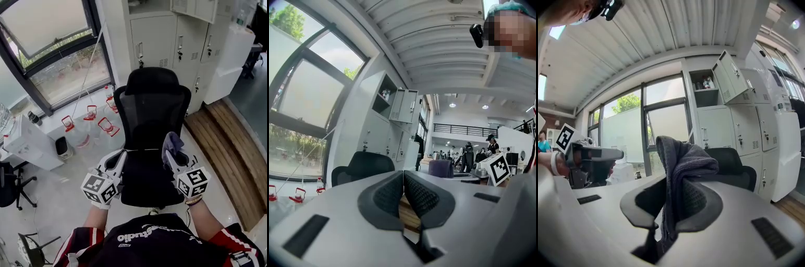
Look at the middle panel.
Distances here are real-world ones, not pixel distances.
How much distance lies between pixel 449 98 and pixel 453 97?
0.325 metres

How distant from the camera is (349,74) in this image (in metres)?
0.982

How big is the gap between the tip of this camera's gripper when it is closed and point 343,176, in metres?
0.572

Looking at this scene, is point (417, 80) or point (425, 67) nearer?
point (425, 67)

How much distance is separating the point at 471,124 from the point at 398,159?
6373mm

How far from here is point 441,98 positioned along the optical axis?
5.599 m

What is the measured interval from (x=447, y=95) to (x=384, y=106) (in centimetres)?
618.4

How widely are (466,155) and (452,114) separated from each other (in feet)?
15.433

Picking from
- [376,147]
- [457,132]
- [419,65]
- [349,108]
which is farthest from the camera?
[457,132]

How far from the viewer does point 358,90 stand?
827 mm

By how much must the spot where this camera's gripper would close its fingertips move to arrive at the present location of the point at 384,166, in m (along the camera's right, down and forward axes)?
(-0.153, 0.210, 0.494)

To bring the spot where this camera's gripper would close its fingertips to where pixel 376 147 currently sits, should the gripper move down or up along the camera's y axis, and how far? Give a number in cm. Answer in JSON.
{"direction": "down", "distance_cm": 7.7}

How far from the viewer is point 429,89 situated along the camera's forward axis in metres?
1.836

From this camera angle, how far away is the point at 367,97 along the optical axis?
0.659 metres

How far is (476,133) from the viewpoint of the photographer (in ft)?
15.761

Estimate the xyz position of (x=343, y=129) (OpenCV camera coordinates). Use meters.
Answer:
(-0.639, -0.036, 0.744)

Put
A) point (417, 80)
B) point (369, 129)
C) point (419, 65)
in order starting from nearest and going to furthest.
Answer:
1. point (369, 129)
2. point (419, 65)
3. point (417, 80)

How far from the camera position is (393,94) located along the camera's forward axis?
94.0 cm

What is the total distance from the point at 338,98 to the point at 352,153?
961 mm

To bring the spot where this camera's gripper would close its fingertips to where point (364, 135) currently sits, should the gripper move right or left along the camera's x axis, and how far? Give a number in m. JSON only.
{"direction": "left", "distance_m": 0.316}

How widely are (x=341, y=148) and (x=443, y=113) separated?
666.7cm

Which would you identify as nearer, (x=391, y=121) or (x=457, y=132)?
(x=391, y=121)

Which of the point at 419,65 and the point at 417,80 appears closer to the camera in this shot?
the point at 419,65

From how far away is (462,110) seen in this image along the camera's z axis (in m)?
5.022

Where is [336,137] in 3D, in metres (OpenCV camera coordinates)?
(-0.777, 0.054, 0.790)

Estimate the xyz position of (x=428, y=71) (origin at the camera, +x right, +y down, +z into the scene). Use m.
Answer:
(0.620, -1.511, 1.580)

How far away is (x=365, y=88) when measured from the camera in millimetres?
741
